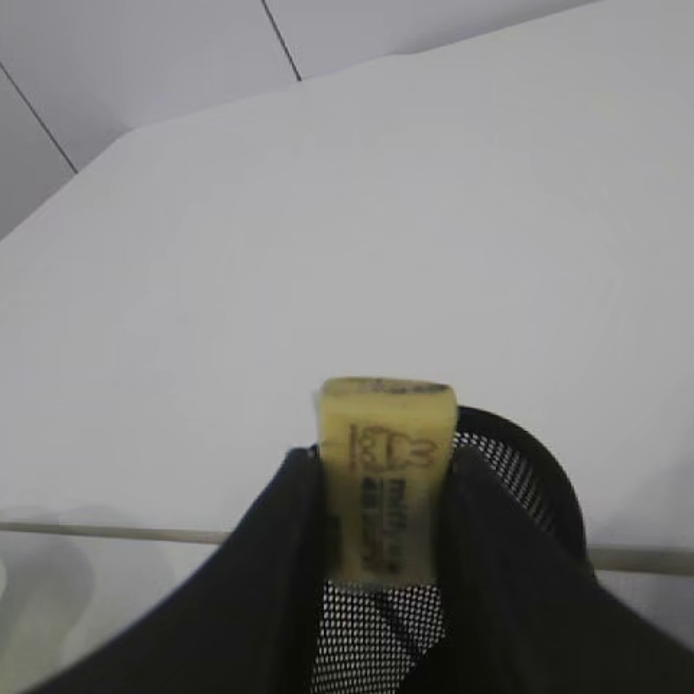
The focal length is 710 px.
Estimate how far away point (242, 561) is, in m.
0.083
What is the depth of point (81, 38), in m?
0.893
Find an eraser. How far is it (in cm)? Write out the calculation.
Pixel: (386, 469)
Opposite edges: (387, 379), (387, 587)
Size in pixels = 587 - 379 = 208 px
Physical size ≈ 3.3 cm
Depth = focal length · physical size / size in pixels = 710 · 3.3 / 208 = 11.3 cm
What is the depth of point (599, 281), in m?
0.355
